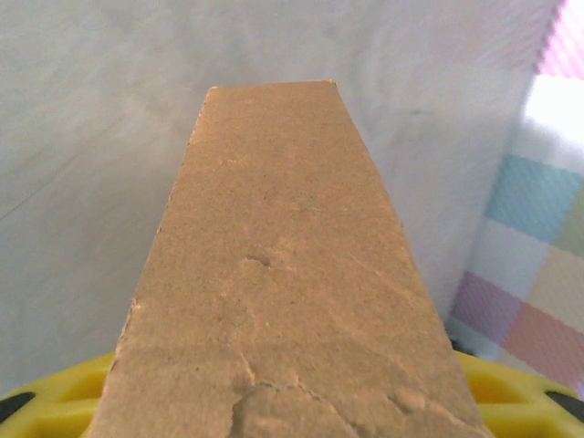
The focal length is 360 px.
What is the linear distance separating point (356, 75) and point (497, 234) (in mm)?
341

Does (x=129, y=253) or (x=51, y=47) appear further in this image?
(x=129, y=253)

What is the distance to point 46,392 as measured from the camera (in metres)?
0.07

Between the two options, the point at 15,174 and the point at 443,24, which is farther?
the point at 443,24

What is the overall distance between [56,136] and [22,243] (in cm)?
5.0

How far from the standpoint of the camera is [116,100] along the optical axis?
0.15 meters

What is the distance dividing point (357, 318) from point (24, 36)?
14.9 cm

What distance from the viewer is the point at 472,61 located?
29.5cm

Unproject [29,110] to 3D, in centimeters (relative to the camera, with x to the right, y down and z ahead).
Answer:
(-9.9, -4.2, 13.6)

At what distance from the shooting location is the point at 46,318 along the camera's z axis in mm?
176

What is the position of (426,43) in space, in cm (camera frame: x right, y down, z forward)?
(9.9, -12.6, 25.2)

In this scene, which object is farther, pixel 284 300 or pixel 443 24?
pixel 443 24

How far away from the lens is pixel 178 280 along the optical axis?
0.07 metres

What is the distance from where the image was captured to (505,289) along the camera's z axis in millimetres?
470

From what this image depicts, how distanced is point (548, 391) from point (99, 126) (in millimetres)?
172

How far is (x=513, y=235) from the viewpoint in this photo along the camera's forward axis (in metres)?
0.44

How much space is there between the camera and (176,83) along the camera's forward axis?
0.16 m

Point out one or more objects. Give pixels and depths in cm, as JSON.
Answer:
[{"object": "box", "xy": [283, 265], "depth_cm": 7.0}]
